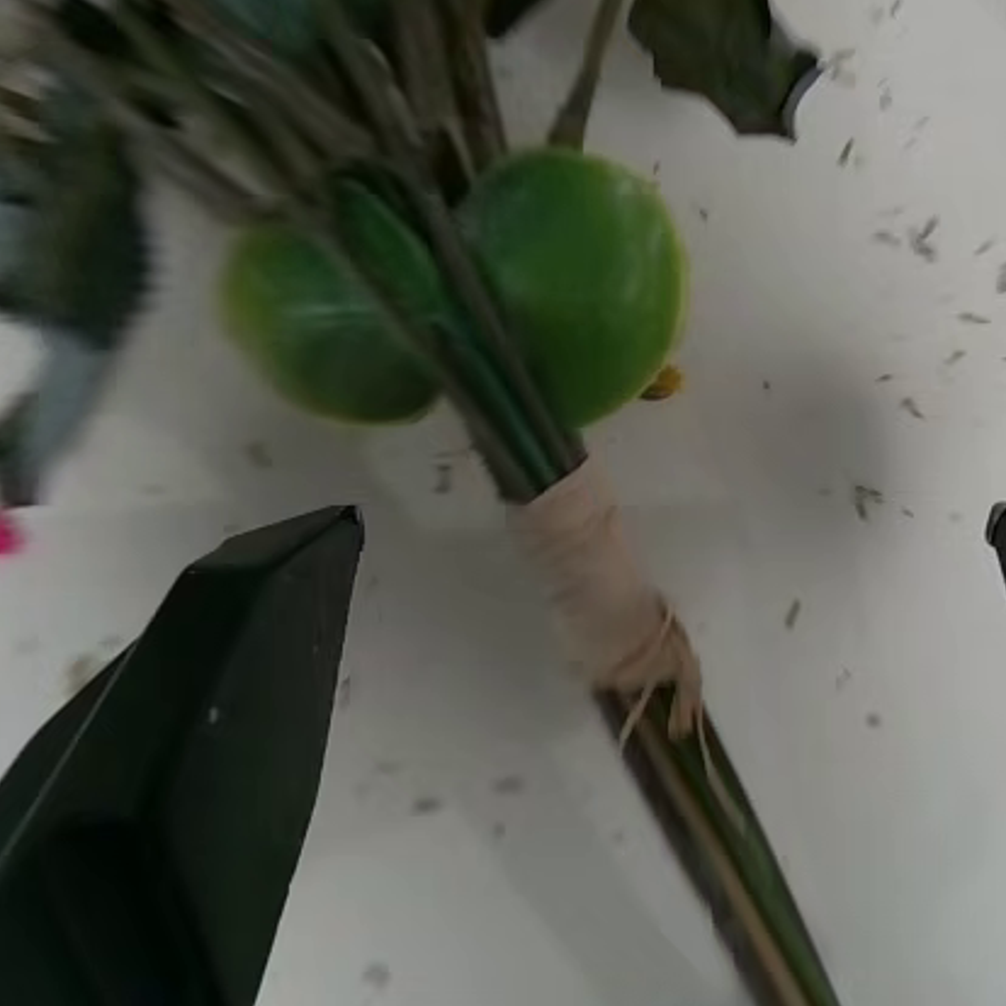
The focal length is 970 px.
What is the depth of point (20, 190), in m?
0.117
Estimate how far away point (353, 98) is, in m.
0.106
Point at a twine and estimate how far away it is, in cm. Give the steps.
Pixel: (603, 589)
Edges: (590, 680), (686, 633)
Size in the image = sqrt((686 - 590)**2 + (680 - 633)**2) = 107 px
True size ~ 1.3 cm
Depth = focal length * true size / size in the image = 970 * 1.3 / 107 = 11.8 cm
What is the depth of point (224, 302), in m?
0.113
